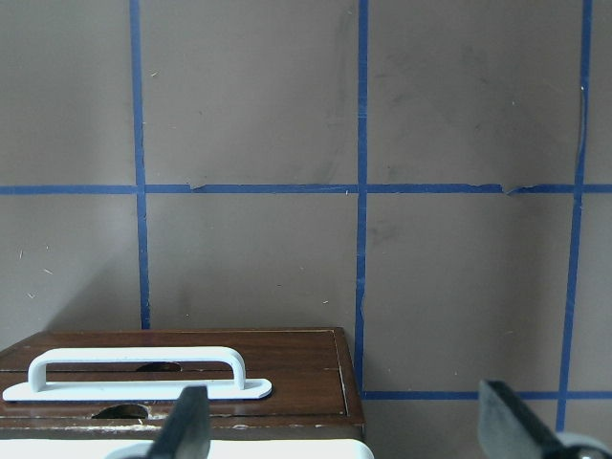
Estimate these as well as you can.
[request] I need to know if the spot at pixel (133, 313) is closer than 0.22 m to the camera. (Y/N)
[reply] N
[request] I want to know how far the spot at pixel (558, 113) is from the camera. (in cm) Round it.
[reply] 47
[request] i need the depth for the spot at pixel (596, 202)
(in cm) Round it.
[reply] 48
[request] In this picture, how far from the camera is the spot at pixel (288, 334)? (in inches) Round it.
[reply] 19
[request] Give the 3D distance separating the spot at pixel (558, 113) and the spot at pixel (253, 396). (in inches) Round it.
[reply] 17
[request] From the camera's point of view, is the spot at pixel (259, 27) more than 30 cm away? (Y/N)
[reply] Y
